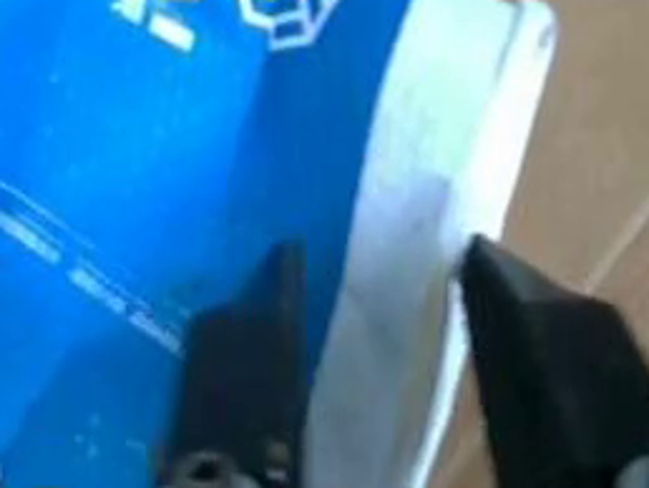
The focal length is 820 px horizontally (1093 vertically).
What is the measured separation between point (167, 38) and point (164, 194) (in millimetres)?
20

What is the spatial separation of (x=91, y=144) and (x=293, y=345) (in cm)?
4.9

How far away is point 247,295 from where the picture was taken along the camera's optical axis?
0.421 feet

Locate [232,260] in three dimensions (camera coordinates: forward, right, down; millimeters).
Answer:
(136, -16, 2)

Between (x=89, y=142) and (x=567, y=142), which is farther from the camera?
(x=567, y=142)

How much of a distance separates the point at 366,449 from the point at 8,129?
2.84 inches

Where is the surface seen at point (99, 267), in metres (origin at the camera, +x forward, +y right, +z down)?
(0.136, -0.038, 0.003)

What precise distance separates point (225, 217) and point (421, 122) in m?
0.04

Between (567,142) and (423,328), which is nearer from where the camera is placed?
(423,328)

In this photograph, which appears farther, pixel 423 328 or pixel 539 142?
pixel 539 142

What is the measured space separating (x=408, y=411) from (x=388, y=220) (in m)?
0.02

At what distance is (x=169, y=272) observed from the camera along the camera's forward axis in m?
0.14

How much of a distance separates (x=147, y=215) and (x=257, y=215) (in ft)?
0.06

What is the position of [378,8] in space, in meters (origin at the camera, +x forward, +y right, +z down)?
(0.136, 0.009, -0.029)

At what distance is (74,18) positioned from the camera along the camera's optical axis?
136 mm

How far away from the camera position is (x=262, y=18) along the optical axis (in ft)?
0.46

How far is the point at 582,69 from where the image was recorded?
0.615 ft

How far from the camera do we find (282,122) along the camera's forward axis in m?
0.14

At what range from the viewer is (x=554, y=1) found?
0.20 metres

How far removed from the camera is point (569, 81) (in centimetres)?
18.6

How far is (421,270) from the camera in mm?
131
